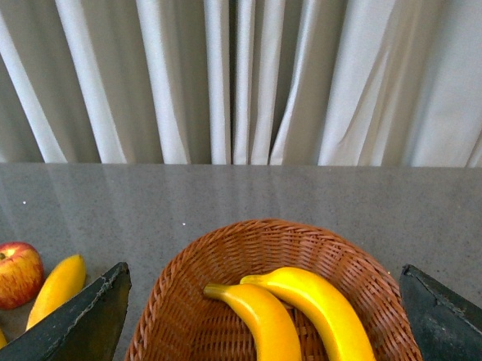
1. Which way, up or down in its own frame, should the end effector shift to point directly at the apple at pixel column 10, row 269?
down
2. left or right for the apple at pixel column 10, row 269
left
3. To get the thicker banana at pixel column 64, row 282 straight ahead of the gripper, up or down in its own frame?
down
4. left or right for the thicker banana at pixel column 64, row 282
left
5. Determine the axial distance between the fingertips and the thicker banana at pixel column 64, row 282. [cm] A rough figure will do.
19
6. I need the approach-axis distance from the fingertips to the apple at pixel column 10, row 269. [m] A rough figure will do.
0.19
